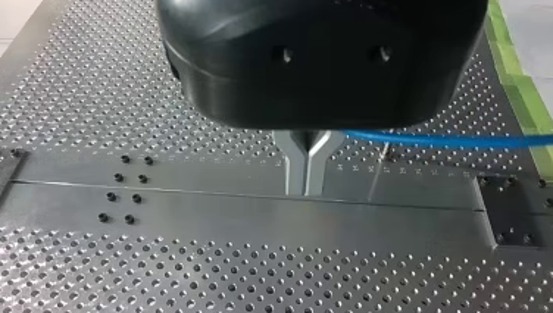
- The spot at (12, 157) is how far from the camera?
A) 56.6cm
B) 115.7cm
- A
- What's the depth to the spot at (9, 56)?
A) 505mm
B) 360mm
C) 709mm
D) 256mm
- C
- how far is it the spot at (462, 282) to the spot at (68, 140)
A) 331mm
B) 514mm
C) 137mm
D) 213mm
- B
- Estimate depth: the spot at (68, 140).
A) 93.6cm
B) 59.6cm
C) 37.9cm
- B
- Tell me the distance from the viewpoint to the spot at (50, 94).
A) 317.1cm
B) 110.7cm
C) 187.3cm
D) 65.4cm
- D
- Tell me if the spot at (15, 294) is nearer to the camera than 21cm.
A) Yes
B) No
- B
